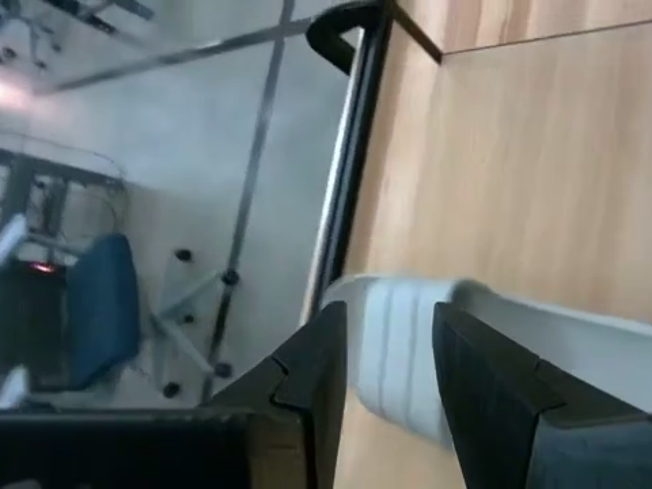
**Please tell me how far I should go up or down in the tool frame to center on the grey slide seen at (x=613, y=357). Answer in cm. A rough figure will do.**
It's 8 cm down.

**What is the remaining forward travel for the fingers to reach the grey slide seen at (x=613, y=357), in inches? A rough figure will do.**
Around 4 in forward.

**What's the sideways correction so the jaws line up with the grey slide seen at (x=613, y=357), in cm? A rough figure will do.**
About 12 cm to the right, I think.

